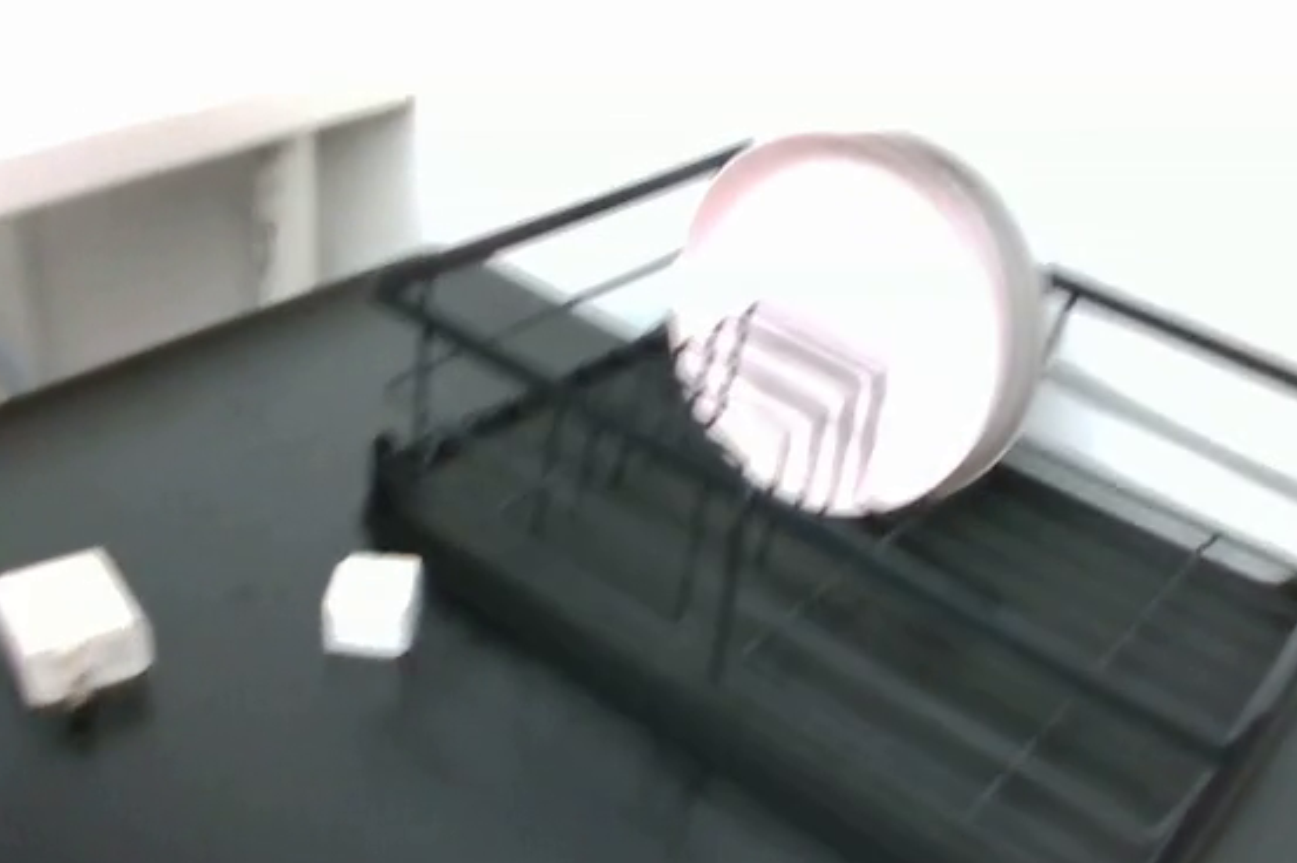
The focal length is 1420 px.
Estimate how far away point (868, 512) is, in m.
0.78
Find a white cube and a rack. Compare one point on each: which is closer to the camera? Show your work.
White cube: pixel (69, 622), depth ~ 59.5 cm
Rack: pixel (1012, 692), depth ~ 69.5 cm
Depths: 59.5 < 69.5
Answer: white cube
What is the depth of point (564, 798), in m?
0.60
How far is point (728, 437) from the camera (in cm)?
79.2
